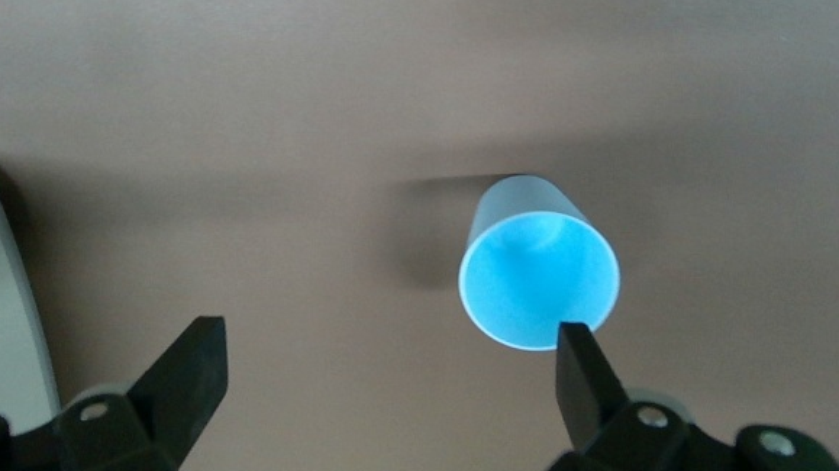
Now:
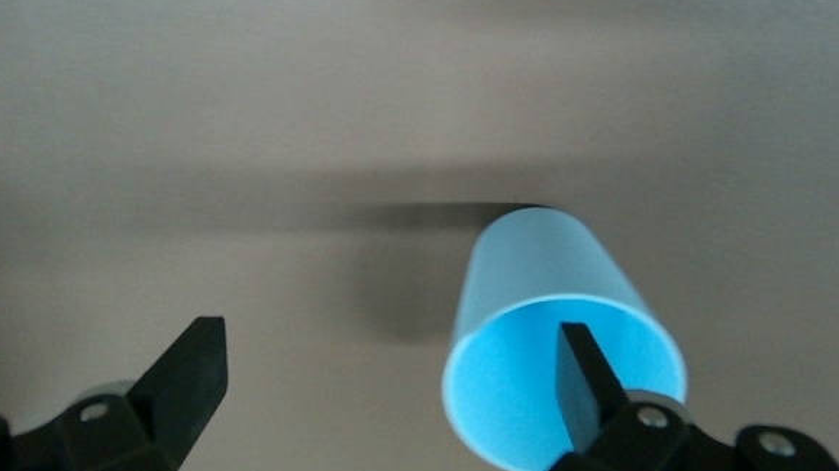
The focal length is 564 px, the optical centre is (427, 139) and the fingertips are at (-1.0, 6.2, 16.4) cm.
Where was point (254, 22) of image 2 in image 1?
[313, 54]
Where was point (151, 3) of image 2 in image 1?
[241, 45]
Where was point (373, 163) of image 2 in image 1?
[400, 150]
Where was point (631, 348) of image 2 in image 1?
[587, 263]
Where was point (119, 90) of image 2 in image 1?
[217, 108]
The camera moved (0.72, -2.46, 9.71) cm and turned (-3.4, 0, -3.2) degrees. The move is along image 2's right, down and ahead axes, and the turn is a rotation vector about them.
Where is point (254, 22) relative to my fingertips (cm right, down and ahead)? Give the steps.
Match in image 1: (313, 54)
Lens distortion: small
Without the rotation = (313, 54) rotated by (3.4, 0, 3.2) degrees = (318, 13)
Parallax in x = 318 - 254 = 64 px
Pixels from centre = 318 - 427 = -109 px
Depth = (focal length · move right - pixels from centre · move ahead) / parallax = (564 · 0.72 - (-109) · 9.71) / 64 = (406.08 - (-1058.39)) / 64 = 1464.47 / 64 = 22.9 cm
Right of the camera = (x - centre x) · depth / focal length = (254 - 427) · 22.9 / 564 = -7.0 cm
Down from the camera = (y - centre y) · depth / focal length = (22 - 139) · 22.9 / 564 = -4.8 cm
From the fingertips = (right, down, depth) - fingertips = (-7.0, -4.8, 22.9) - (-1.0, 6.2, 16.4) = (-6.0, -11.0, 6.5) cm
Would closing now pinch that exact spot? no
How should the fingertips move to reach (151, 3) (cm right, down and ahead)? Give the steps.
Match in image 1: (241, 45)
Lens distortion: small
Without the rotation = (241, 45) rotated by (3.4, 0, 3.2) degrees = (245, 0)
Parallax in x = 245 - 151 = 94 px
Pixels from centre = 245 - 427 = -182 px
Depth = (focal length · move right - pixels from centre · move ahead) / parallax = (564 · 0.72 - (-182) · 9.71) / 94 = (406.08 - (-1767.22)) / 94 = 2173.3 / 94 = 23.1 cm
Right of the camera ≈ -11.5 cm
Down from the camera ≈ -5.7 cm
From the fingertips = (right, down, depth) - fingertips = (-11.5, -5.7, 23.1) - (-1.0, 6.2, 16.4) = (-10.5, -11.9, 6.7) cm
Would closing now pinch that exact spot? no
